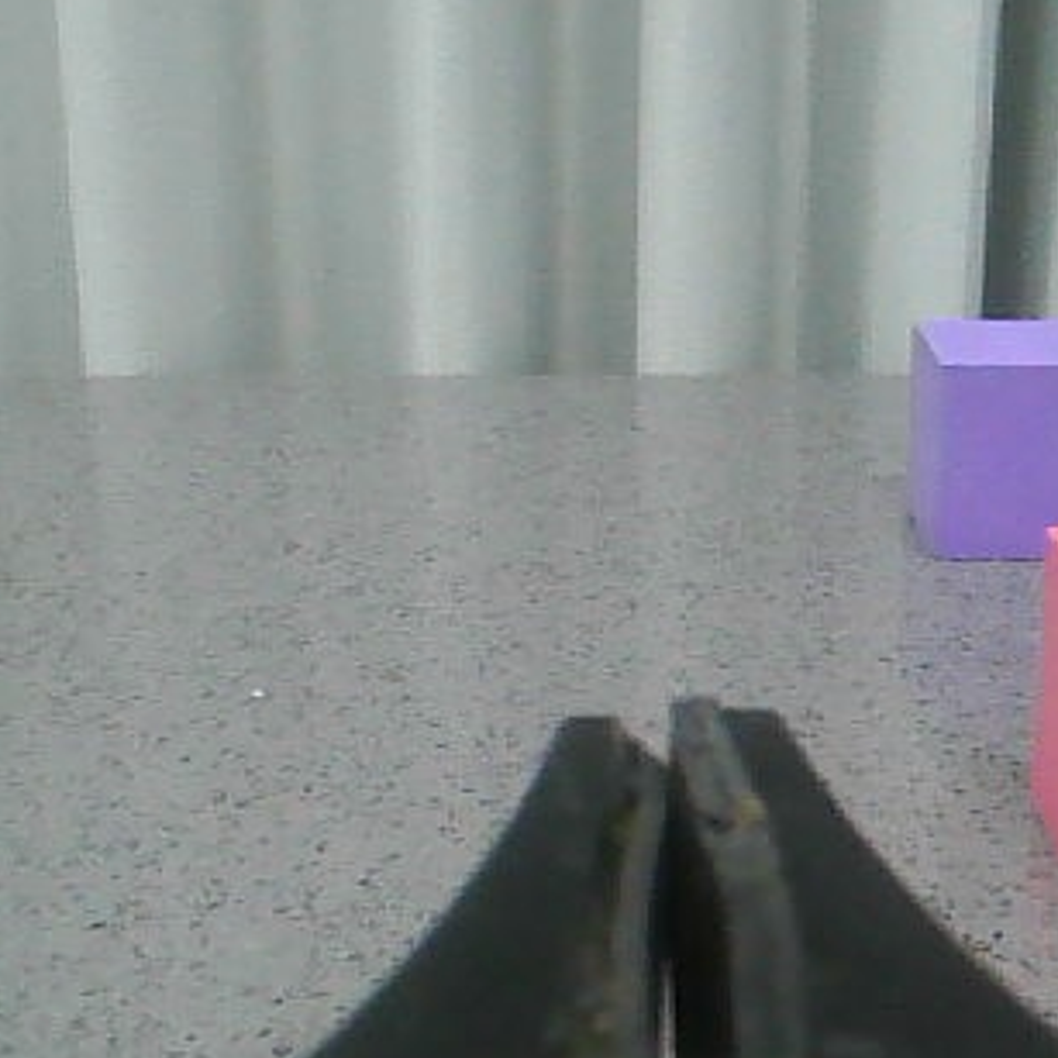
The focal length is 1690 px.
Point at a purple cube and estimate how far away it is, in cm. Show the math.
Location: (1028, 411)
Opposite edges: (1032, 322), (1032, 556)
Span in the image = 556 − 322 = 234 px
True span ≈ 7.2 cm
Distance from the camera = focal length × true span / span in the image = 1690 × 7.2 / 234 = 52.0 cm
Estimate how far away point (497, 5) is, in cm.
68.6
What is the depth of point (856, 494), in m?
0.556
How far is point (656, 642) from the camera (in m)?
0.436
